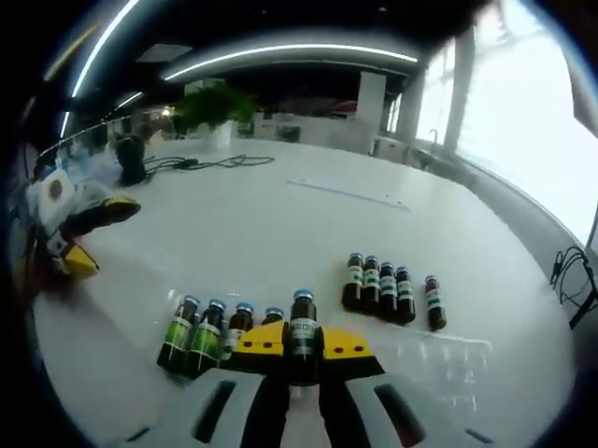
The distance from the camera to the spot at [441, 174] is 122.6 cm.
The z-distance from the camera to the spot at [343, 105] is 422.8 cm.
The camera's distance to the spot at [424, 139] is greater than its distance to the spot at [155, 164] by 207.5 cm.
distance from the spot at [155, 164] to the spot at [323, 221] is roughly 69.9 cm
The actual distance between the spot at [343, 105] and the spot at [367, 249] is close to 516.2 cm.
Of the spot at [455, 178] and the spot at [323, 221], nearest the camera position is the spot at [323, 221].
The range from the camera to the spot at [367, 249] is 25.4 cm.
